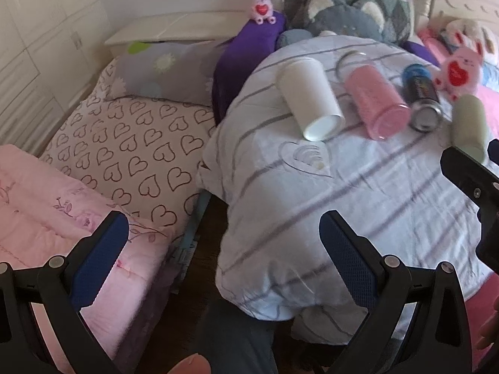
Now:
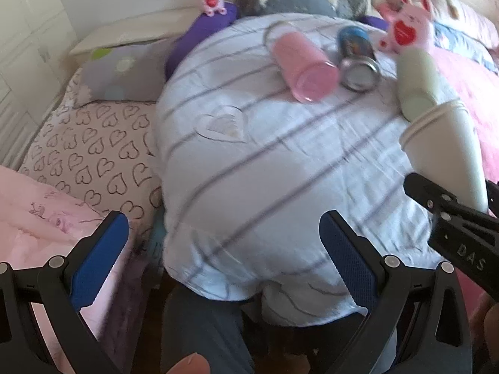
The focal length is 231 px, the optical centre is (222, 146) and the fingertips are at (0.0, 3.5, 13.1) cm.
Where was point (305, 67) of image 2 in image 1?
[385, 107]
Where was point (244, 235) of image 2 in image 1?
[328, 270]
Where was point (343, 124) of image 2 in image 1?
[411, 165]
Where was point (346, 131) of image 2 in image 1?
[413, 172]
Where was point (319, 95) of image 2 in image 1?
[391, 134]
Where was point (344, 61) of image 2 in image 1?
[415, 102]
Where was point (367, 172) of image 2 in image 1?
[429, 213]
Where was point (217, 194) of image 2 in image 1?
[307, 228]
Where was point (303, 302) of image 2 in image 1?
[349, 325]
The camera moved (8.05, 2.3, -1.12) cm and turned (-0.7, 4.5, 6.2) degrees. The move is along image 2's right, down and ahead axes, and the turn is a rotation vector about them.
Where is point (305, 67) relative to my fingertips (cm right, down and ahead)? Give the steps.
Match in image 1: (385, 107)
Lens distortion: too large to triangulate
Depth by eye ≈ 24.5 cm
Right of the camera ≈ 9.6 cm
Down from the camera ≈ -9.2 cm
From the fingertips = (right, down, depth) − fingertips = (9.6, -9.2, 24.5) − (0.0, 3.5, 13.1) = (9.6, -12.7, 11.4) cm
Would the fingertips close on that exact spot? no
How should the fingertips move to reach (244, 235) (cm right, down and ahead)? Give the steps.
Match in image 1: (328, 270)
Lens distortion: too large to triangulate
Depth by eye ≈ 20.3 cm
Right of the camera ≈ 2.1 cm
Down from the camera ≈ 8.3 cm
From the fingertips = (right, down, depth) − fingertips = (2.1, 8.3, 20.3) − (0.0, 3.5, 13.1) = (2.1, 4.8, 7.2) cm
Would the fingertips close on that exact spot? no
